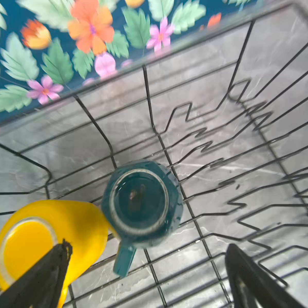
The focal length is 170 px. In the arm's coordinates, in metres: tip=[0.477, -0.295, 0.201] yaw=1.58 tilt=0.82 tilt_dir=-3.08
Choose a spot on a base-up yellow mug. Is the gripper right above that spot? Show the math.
Base-up yellow mug: pixel (48, 240)
Where the gripper would land: (148, 246)
Error right in the image ~ -0.084 m
Error up in the image ~ 0.003 m
Image right, in the arm's axes = (cos(yaw), sin(yaw)) = (cos(1.58), sin(1.58)) = (-0.009, 1.000)
Image up, in the arm's axes = (-sin(yaw), cos(yaw)) = (-1.000, -0.009)
Move = error right * image right + error up * image up = -0.084 * (-0.009, 1.000) + 0.003 * (-1.000, -0.009) = (-0.002, -0.084) m
New position = tip + move = (0.477, -0.295) + (-0.002, -0.084) = (0.475, -0.379) m
Length of the move = sqrt((-0.002)**2 + (-0.084)**2) = 0.084 m
Lined up (within 0.02 m)? 0.084 >= 0.02, so no
